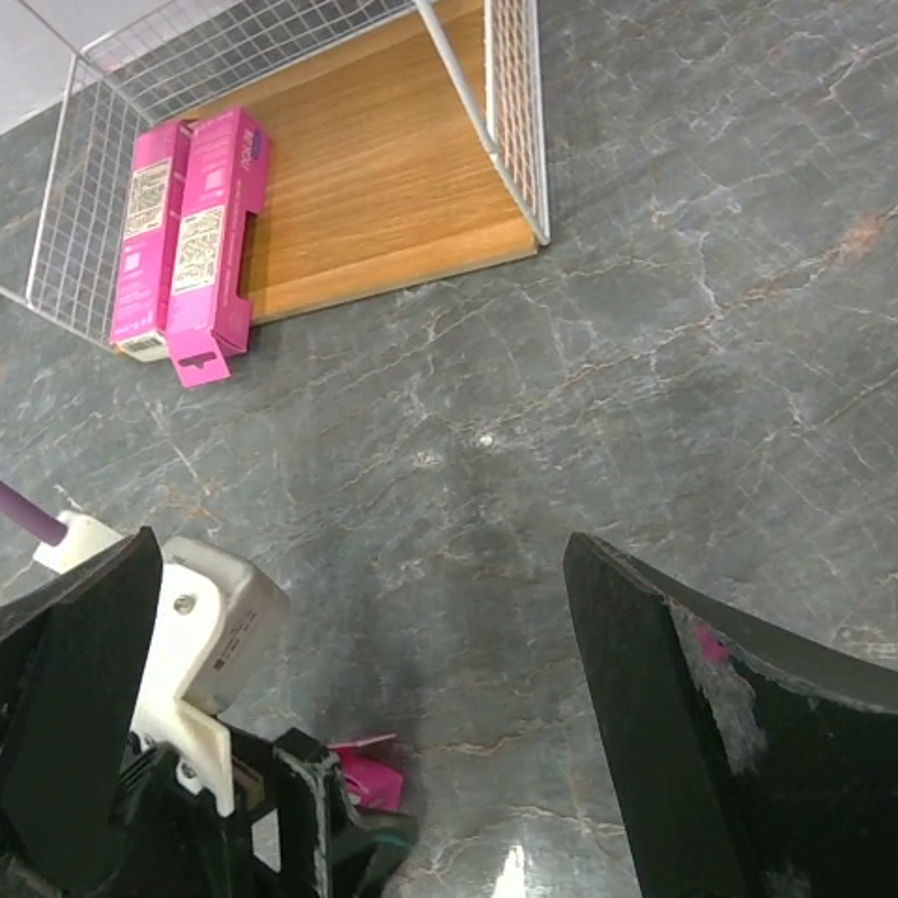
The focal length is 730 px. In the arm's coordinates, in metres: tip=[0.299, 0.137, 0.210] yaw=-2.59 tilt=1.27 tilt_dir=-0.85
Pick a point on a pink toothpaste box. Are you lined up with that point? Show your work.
Pink toothpaste box: pixel (210, 317)
Going straight down, the gripper lands at: (591, 639)
Offset right in the picture ≈ -0.177 m
Offset up in the picture ≈ 0.182 m
Picture right, in the arm's axes = (cos(yaw), sin(yaw)) = (cos(-2.59), sin(-2.59)) = (-0.852, -0.524)
Picture up, in the arm's axes = (-sin(yaw), cos(yaw)) = (0.524, -0.852)
Move = offset right × picture right + offset up × picture up = -0.177 × (-0.852, -0.524) + 0.182 × (0.524, -0.852) = (0.246, -0.062) m
New position = tip + move = (0.299, 0.137) + (0.246, -0.062) = (0.545, 0.075) m
Distance to move = √(0.246² + (-0.062)²) = 0.254 m
Lined up (within 0.02 m)? 0.254 ≥ 0.02, so no
